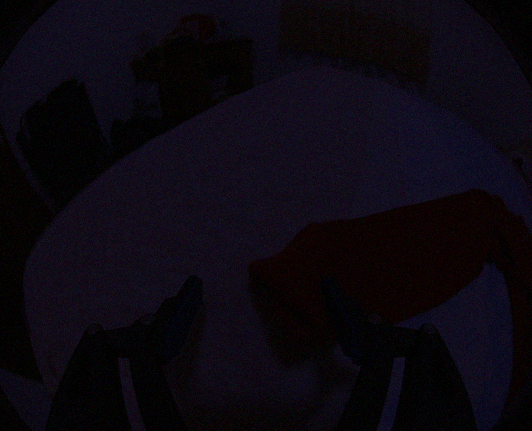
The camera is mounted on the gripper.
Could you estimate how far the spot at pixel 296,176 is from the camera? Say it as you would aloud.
two hundred seventeen millimetres
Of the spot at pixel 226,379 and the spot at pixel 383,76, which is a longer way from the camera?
the spot at pixel 383,76
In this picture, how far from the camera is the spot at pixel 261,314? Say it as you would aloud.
one hundred twenty-two millimetres
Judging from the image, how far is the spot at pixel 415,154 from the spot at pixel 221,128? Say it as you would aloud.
three hundred sixty millimetres
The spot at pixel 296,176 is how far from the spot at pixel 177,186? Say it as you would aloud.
one hundred thirty millimetres
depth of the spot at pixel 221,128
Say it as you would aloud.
two hundred ninety-four millimetres
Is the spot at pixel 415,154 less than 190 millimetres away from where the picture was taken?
no
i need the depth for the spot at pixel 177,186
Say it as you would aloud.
two hundred two millimetres
